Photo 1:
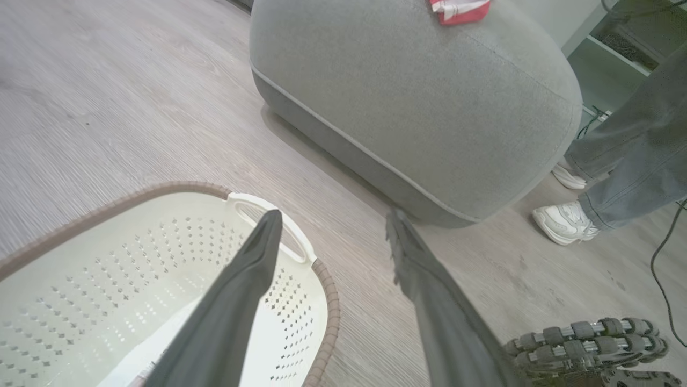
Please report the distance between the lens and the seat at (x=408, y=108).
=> 41.3 centimetres
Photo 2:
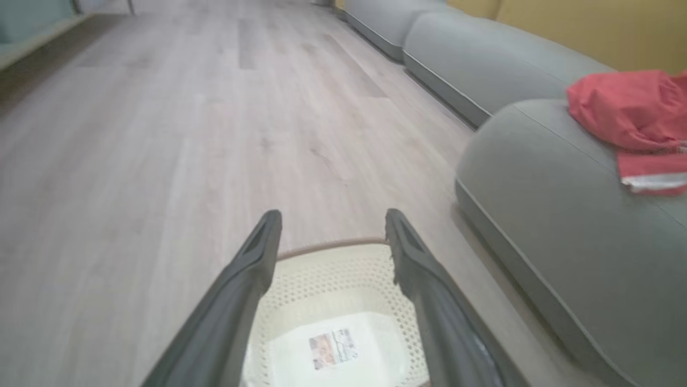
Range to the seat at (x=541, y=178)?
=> 50.3 centimetres
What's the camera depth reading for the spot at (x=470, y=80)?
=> 120.0 centimetres
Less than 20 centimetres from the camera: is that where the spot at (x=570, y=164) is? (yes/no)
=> no
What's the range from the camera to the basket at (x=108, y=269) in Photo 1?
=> 25.2 centimetres
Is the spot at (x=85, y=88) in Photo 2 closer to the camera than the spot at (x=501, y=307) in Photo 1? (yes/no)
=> no
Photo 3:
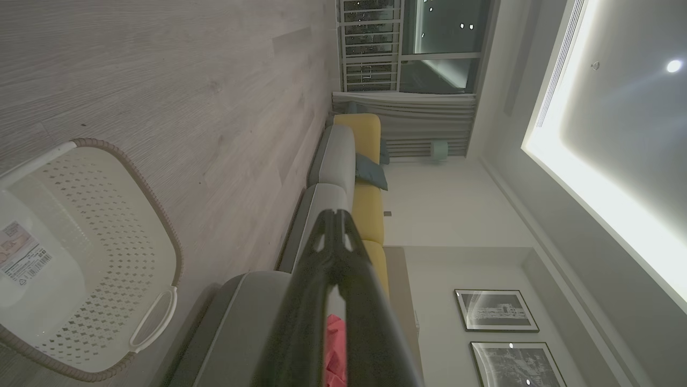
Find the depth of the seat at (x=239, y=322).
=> 68.3 centimetres
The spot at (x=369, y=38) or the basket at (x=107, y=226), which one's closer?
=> the basket at (x=107, y=226)
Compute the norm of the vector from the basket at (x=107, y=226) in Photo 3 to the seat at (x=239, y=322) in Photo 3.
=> 40.4 centimetres
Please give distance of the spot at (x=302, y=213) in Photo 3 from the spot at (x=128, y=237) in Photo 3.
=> 134.4 centimetres
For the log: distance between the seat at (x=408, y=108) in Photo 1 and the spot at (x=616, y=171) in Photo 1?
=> 63.8 centimetres
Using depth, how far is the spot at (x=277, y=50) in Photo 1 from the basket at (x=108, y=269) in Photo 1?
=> 42.0 centimetres
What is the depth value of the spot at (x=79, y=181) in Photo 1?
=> 38.6 centimetres
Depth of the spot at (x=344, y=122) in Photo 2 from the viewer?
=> 113.0 centimetres
